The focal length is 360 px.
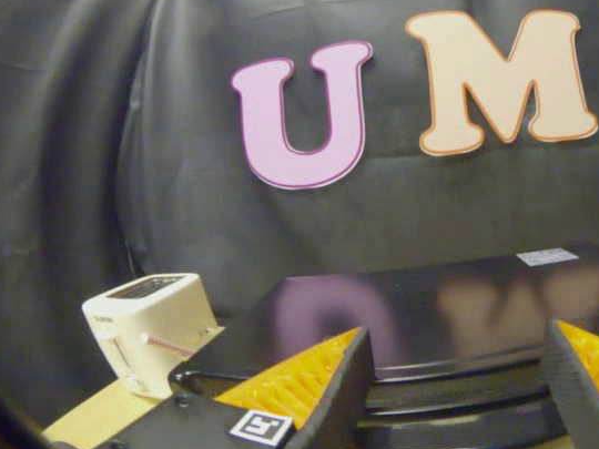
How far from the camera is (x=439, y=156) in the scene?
603 mm

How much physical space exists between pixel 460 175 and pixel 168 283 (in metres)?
0.559

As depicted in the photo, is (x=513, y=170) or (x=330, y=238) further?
(x=330, y=238)

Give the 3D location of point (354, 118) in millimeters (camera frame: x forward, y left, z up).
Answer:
(647, -94, 225)

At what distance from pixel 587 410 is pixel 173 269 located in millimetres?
888

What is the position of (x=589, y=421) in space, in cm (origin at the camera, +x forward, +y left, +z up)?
(6.2, -6.8, -6.8)

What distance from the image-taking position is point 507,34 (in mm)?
519

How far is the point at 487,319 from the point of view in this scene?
0.599ft

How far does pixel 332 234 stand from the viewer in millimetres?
697

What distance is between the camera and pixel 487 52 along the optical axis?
53.6 centimetres

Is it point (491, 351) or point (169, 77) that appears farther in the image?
point (169, 77)

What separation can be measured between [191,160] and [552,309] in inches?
30.55

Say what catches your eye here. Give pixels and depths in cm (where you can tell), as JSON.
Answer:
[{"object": "black toaster oven", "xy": [476, 309], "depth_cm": 20.1}, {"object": "white pop-up toaster", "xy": [146, 326]}]

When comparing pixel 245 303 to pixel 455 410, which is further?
pixel 245 303

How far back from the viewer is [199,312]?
1.829 feet

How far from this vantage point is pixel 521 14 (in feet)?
1.639

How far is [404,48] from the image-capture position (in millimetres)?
596

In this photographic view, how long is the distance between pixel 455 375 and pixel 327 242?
566mm
